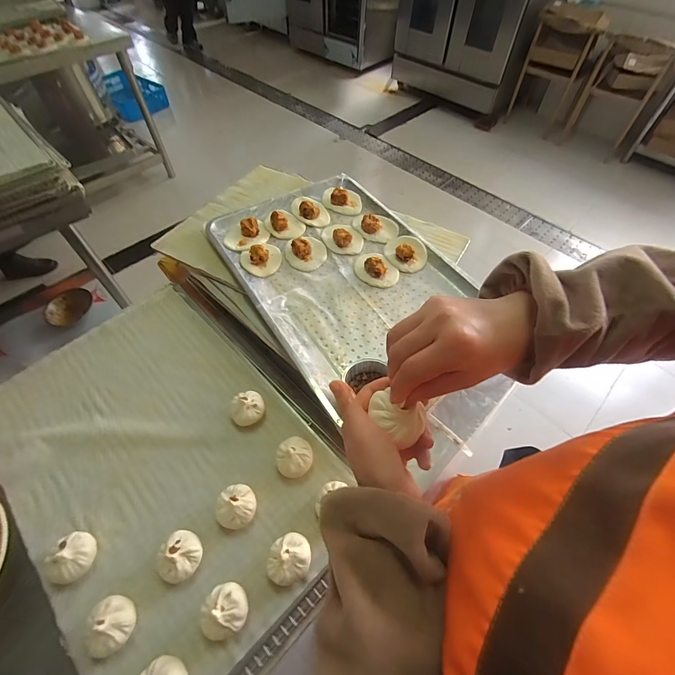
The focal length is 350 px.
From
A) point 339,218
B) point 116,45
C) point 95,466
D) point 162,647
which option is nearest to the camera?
point 162,647

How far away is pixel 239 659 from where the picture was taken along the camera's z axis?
41.5cm

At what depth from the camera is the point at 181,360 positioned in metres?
0.644

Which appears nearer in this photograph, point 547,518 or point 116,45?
point 547,518

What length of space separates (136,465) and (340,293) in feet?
1.469

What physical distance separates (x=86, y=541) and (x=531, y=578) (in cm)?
53.3

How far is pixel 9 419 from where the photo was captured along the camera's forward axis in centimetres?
56.4

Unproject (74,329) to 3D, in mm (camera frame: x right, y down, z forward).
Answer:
(-1009, -29, 1353)

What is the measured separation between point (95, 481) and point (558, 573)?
596 millimetres

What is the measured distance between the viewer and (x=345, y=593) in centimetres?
22.3

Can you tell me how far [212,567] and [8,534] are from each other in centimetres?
28.3

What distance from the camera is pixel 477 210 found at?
2.169 meters

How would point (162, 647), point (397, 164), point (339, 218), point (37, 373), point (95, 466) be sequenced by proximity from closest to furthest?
1. point (162, 647)
2. point (95, 466)
3. point (37, 373)
4. point (339, 218)
5. point (397, 164)

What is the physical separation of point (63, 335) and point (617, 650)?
1672mm

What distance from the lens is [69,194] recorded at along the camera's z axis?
91.2cm

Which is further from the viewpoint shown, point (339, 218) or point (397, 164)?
point (397, 164)

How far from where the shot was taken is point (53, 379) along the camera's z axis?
24.00 inches

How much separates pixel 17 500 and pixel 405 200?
7.423 feet

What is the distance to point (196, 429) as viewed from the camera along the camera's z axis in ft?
1.872

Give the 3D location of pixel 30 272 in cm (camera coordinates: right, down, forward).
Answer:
(-139.3, -29.3, 160.1)

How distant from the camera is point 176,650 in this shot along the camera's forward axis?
1.398 feet

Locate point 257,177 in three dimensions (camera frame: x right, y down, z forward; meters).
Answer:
(-0.203, -0.405, 0.891)

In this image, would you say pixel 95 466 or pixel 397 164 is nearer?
pixel 95 466
